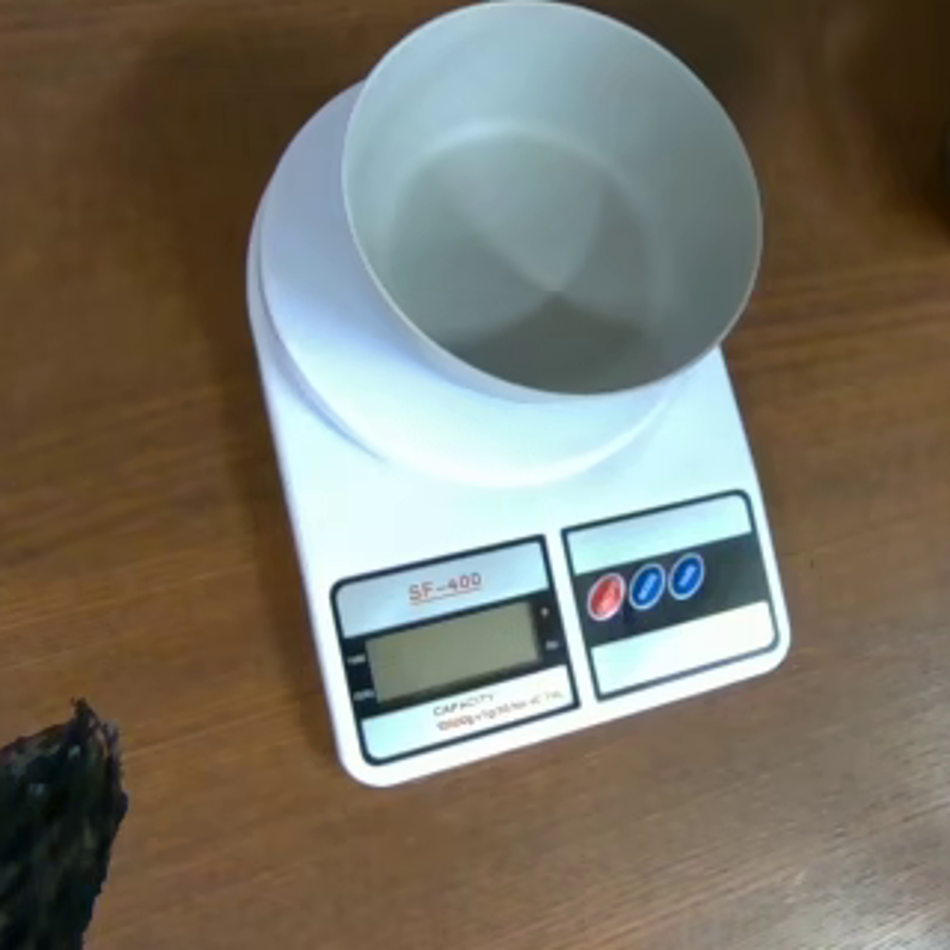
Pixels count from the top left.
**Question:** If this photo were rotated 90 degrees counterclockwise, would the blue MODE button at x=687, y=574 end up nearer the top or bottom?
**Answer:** Top.

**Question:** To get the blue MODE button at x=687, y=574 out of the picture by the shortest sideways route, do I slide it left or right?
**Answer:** Right.

